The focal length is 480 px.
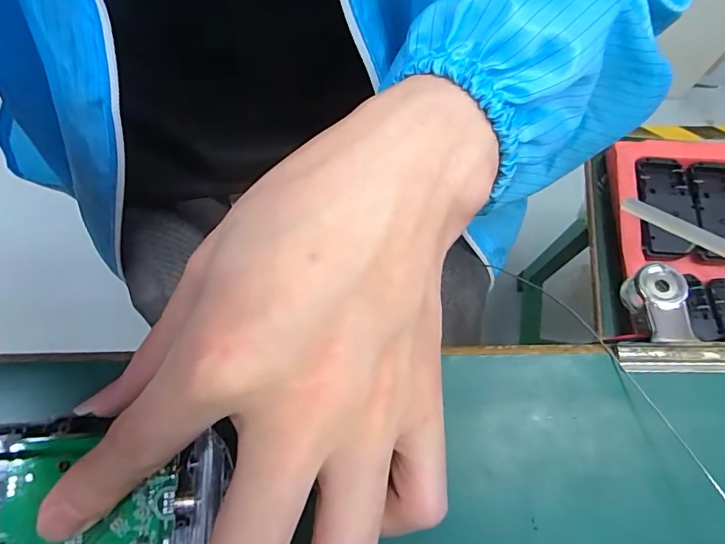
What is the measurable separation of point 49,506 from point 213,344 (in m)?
0.088

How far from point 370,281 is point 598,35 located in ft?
0.431

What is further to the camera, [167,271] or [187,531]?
[167,271]

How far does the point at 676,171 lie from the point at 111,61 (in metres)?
0.564

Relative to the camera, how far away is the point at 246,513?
0.123 metres

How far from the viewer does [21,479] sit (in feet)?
0.540

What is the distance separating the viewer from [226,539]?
12.3 centimetres

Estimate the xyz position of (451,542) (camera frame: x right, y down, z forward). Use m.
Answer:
(0.030, 0.091, 0.164)

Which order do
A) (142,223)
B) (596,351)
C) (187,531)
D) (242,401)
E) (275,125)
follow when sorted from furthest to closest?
(142,223) > (275,125) > (596,351) > (187,531) > (242,401)

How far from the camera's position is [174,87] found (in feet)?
1.025

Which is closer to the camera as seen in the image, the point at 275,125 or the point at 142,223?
the point at 275,125

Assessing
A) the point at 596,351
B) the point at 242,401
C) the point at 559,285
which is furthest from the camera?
the point at 559,285

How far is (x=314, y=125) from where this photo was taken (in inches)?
12.34

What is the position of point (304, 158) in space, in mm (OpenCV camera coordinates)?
(-18, -36, 153)

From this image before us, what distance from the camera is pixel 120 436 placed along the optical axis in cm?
14.0

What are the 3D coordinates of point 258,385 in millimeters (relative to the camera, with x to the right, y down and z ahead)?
(-25, 28, 121)

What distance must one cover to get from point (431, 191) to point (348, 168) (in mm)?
29

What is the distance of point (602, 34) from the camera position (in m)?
0.176

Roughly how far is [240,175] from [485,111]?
204 millimetres

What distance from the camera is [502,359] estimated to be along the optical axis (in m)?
0.185

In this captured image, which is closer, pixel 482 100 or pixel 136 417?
pixel 136 417

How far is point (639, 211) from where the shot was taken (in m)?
0.233

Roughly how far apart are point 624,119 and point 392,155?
0.148m
